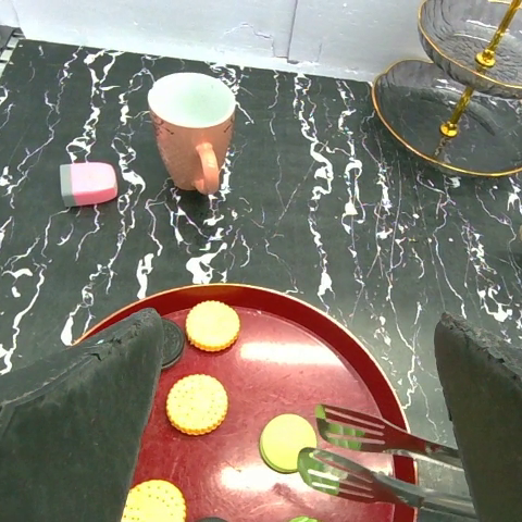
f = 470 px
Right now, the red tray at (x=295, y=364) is 0.282 m from the gripper tips.
